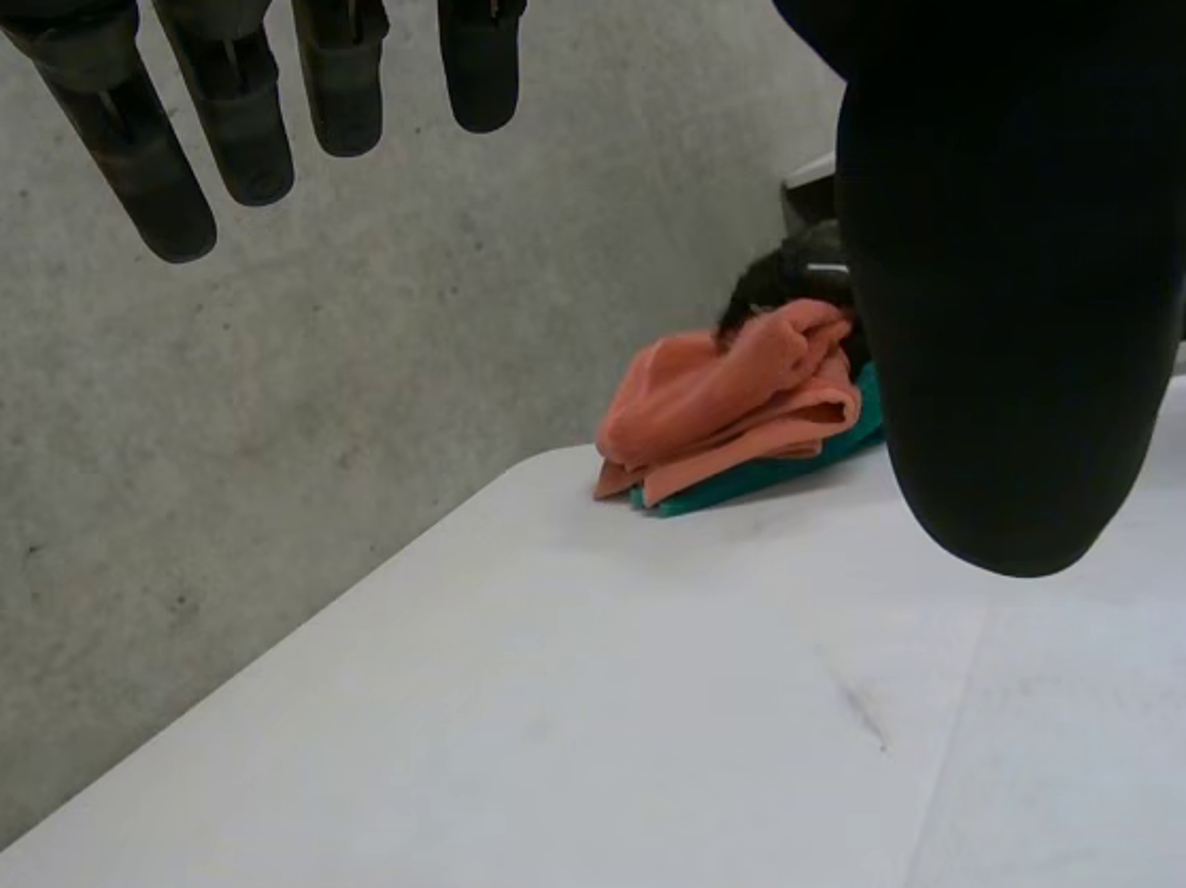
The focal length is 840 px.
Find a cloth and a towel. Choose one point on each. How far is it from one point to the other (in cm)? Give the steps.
Cloth: pixel (764, 472), depth: about 61.0 cm
Towel: pixel (702, 406), depth: about 60.6 cm
Difference across the image: about 6.7 cm
Depth difference = 61.0 - 60.6 = 0.4 cm
Straight-line distance = sqrt(difference across the image^2 + depth difference^2) = sqrt(6.7^2 + 0.4^2) = 6.7 cm
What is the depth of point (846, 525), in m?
0.51
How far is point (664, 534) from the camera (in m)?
0.60
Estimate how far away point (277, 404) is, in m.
0.75
